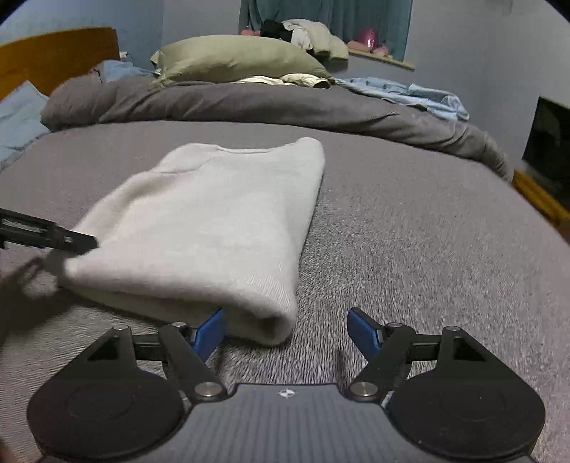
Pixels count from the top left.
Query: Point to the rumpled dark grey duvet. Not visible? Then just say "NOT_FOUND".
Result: (249, 103)
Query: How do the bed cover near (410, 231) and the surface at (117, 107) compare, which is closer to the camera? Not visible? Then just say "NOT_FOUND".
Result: bed cover near (410, 231)
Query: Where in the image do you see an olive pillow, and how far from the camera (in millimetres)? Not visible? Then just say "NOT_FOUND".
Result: (234, 57), 732 millimeters
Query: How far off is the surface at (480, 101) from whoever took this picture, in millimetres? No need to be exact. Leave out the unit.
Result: 1887
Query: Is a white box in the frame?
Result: No.
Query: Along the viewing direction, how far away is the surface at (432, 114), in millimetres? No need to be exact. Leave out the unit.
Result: 727
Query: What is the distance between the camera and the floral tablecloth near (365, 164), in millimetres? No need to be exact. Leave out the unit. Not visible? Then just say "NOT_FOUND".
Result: NOT_FOUND
